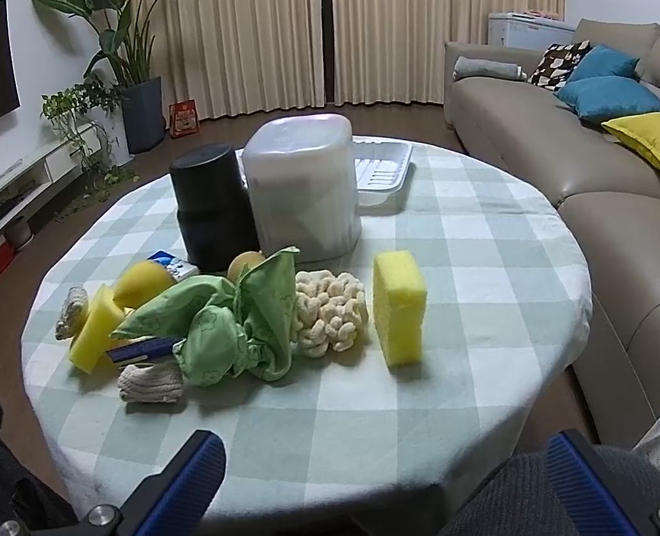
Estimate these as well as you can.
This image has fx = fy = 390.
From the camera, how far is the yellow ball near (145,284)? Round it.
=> ~30 centimetres
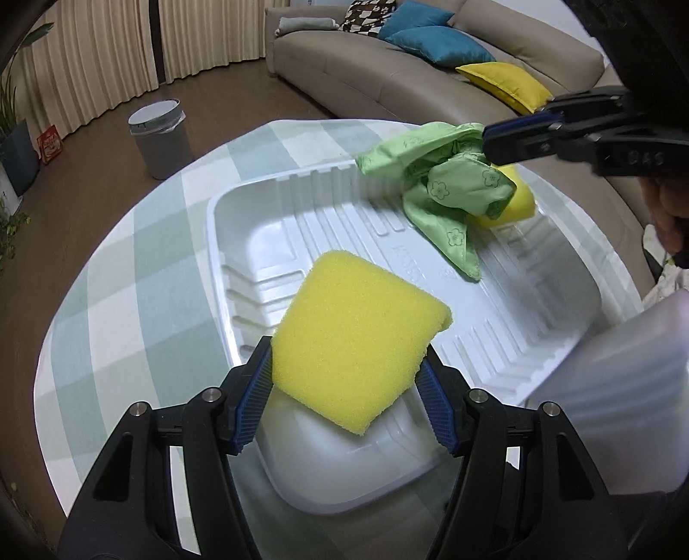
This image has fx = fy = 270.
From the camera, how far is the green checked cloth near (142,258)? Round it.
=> ~16 centimetres
